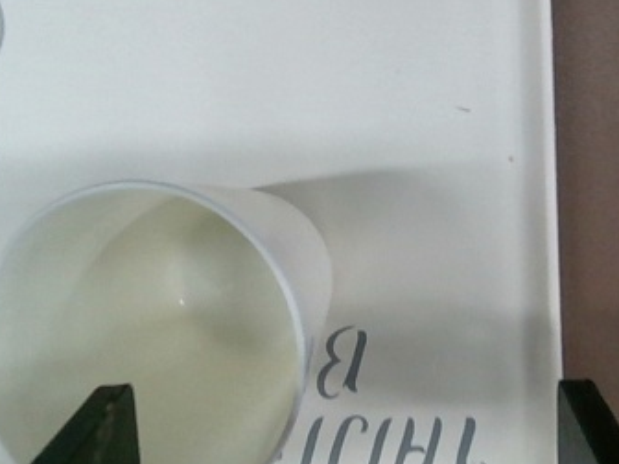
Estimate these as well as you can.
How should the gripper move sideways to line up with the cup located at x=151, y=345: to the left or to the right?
Left.
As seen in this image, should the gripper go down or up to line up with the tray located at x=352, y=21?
Up.
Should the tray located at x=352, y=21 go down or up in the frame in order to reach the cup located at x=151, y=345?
Down.
